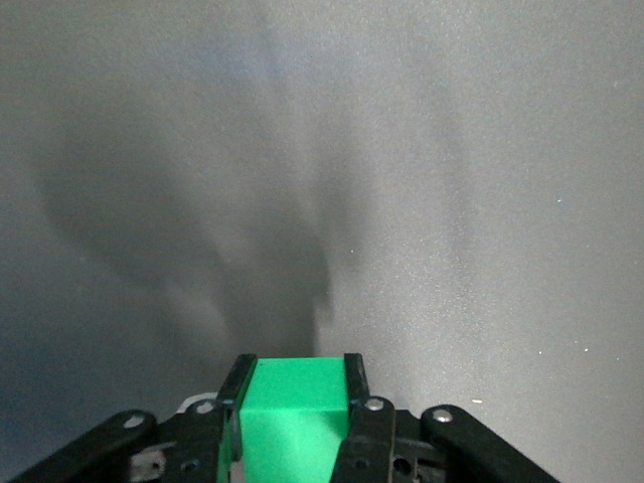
[request] Check: the bright green plastic cube at (x=292, y=419) nearer than 0.07 m to camera? Return a boolean.
[reply] False
[request] What is the depth value of the spot at (x=584, y=361)? Tell me briefly.
[reply] I'd estimate 0.193 m.
[request] Depth order question: does the spot at (x=628, y=466) come after the spot at (x=408, y=108) going away from the camera? Return a boolean.
[reply] True
